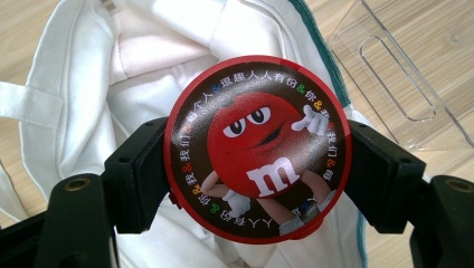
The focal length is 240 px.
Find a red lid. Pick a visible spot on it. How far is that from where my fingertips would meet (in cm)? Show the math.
Where the fingertips would meet: pixel (258, 138), depth: about 11.2 cm
Red lid: pixel (258, 153), depth: about 8.5 cm
Forward = object depth - fingertip depth = 8.5 - 11.2 = -2.7 cm
Right of the fingertips: about -0.2 cm
Down from the fingertips: about 0.5 cm
Straight-line distance = sqrt(forward^2 + right^2 + down^2) = sqrt((-2.7)^2 + (-0.2)^2 + 0.5^2) = 2.8 cm
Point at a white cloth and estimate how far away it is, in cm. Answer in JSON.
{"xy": [117, 64], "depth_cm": 22.9}
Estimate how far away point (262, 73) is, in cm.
8.4
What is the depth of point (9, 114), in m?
0.159
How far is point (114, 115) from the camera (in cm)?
25.0
